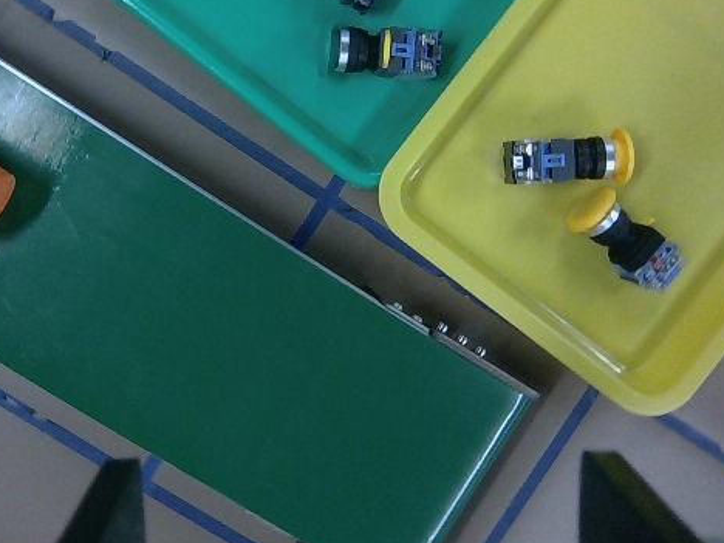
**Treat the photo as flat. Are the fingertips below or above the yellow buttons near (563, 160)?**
below

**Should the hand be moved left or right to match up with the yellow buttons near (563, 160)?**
right

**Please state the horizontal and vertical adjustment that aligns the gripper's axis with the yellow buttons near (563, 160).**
156 millimeters right, 57 millimeters up

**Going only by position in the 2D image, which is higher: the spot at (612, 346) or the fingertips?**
the spot at (612, 346)

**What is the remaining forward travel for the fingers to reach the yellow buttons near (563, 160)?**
315 millimeters

